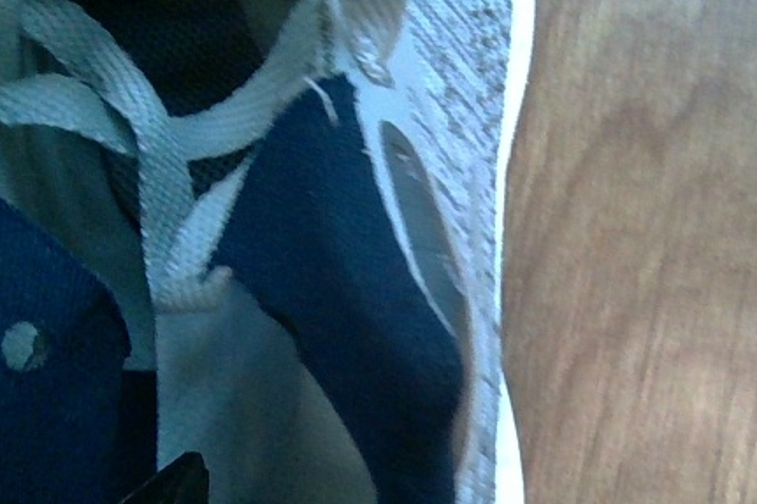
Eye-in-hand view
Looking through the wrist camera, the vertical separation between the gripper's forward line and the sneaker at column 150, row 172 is 0.040 m up.
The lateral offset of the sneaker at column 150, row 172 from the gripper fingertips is 0.048 m left.
